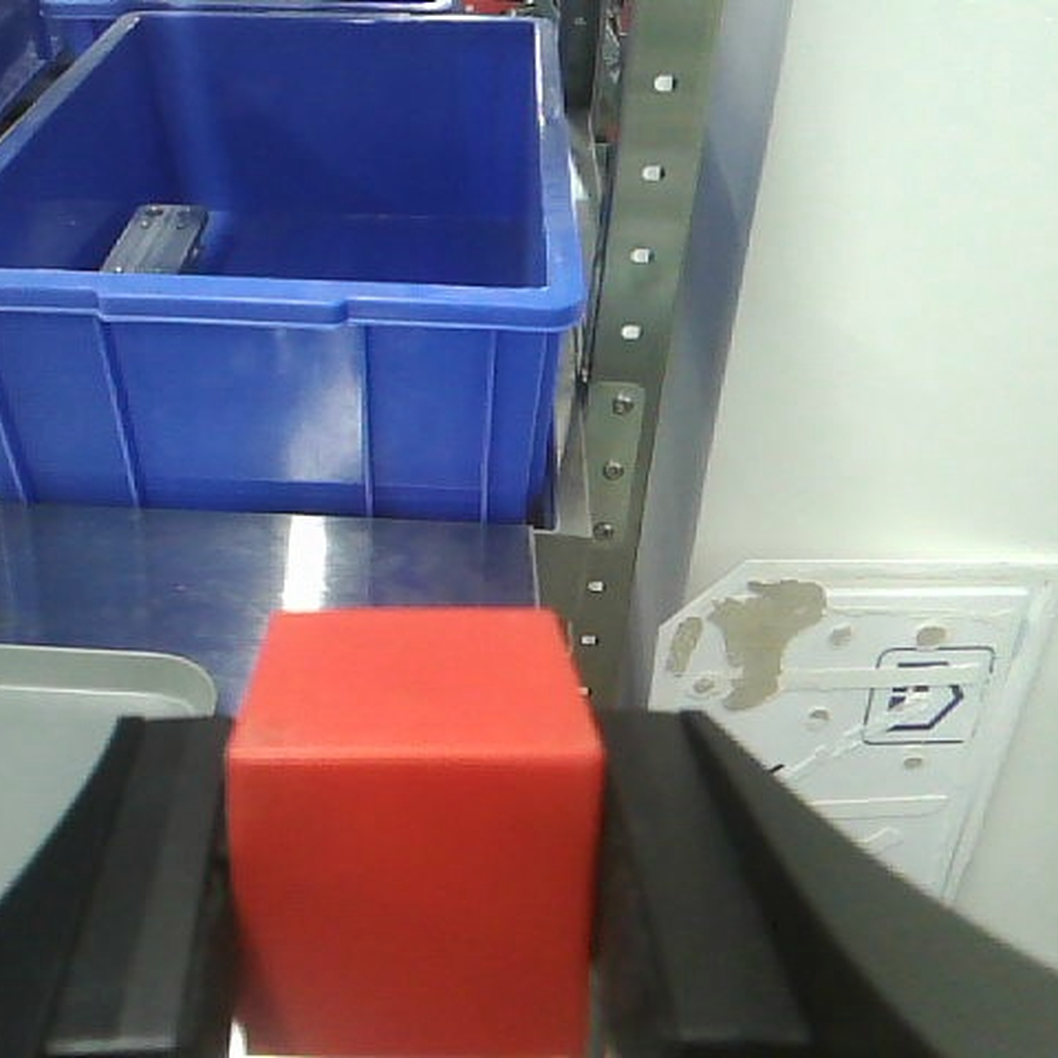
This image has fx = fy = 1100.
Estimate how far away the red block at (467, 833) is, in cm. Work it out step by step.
Actual size ~ 3.1 cm
Edges: (230, 833), (596, 833)
Size in the image = 596 - 230 = 366 px
Distance from the camera = focal length * actual size / size in the image = 1100 * 3.1 / 366 = 9.3 cm
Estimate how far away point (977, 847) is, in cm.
100.4
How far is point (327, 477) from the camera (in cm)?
60.5
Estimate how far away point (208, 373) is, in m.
0.566
